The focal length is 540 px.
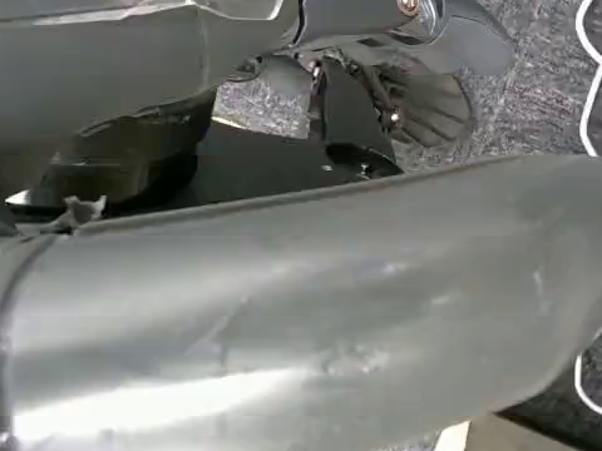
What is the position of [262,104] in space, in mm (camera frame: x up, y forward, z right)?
(180, 804, -54)

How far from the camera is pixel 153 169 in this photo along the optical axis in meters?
0.205

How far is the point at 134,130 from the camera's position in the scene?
0.617 feet

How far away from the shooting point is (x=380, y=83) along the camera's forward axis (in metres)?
0.647

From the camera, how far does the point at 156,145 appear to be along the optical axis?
0.198m

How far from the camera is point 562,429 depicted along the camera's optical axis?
748mm

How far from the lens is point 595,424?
724 millimetres

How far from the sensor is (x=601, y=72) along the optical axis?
57.8cm

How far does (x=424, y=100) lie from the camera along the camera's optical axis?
0.669m

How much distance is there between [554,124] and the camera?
0.623 meters

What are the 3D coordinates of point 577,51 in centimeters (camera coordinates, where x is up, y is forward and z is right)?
(20.5, 58.4, 32.5)
